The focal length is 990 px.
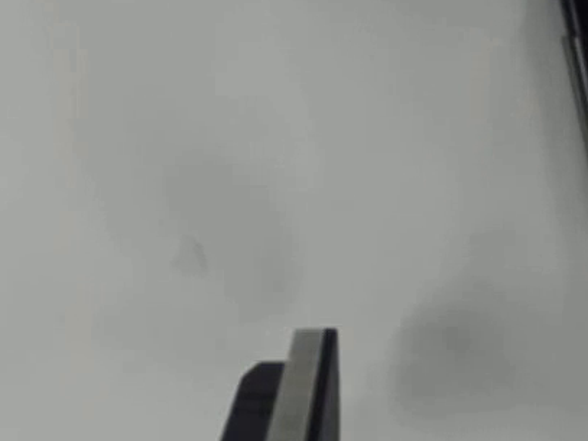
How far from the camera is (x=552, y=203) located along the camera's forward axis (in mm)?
160

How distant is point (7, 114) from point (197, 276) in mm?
41

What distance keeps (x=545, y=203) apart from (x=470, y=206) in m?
0.012

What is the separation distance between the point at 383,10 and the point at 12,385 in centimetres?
9.5

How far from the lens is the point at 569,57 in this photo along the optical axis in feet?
0.499

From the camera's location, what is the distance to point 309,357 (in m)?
0.145

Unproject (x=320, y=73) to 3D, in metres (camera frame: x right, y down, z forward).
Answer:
(0.005, -0.024, 0.162)

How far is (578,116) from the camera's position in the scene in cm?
15.6

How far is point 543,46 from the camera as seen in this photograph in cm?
15.4

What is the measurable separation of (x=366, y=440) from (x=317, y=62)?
6.7 centimetres

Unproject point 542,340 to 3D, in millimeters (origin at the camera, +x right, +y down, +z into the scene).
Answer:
(43, 21, 166)

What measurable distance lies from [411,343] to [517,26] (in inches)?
2.23

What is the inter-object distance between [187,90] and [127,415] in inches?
2.39

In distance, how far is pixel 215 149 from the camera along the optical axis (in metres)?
0.168

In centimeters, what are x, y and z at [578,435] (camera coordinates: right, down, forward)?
(5.0, 3.8, 16.9)

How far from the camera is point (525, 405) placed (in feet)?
0.557

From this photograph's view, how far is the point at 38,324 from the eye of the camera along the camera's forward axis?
18.2 centimetres

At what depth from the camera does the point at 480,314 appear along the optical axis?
0.548 feet
